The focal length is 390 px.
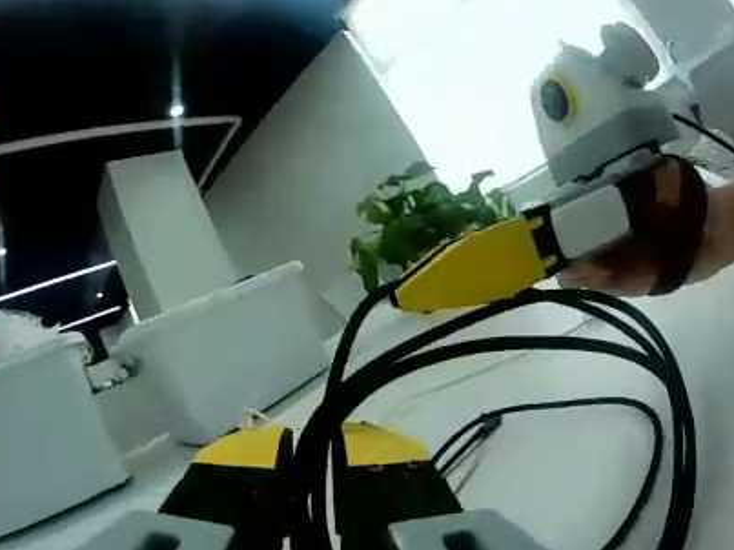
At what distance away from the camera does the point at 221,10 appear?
2.028 m

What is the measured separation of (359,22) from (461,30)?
86.5cm

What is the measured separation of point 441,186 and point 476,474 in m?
0.798

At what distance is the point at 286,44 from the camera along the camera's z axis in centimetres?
271.2

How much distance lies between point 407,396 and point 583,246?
1.158 ft

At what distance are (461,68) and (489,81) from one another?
21.3 cm

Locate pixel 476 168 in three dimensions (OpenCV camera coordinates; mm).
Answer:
(749, -695, 2442)

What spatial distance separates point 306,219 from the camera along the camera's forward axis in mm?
3472

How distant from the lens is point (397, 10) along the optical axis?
2.306 metres

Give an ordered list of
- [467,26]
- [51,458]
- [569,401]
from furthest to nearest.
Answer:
[467,26] → [51,458] → [569,401]

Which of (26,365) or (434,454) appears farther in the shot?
(26,365)

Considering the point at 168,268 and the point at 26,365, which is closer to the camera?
the point at 26,365

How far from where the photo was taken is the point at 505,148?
2279 mm

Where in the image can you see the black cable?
(658, 436)

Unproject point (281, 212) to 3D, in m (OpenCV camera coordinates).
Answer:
(-0.830, -0.610, 3.642)

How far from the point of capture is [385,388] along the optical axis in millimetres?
511

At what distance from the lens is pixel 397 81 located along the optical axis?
8.357ft

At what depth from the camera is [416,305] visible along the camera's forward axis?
13.8 cm
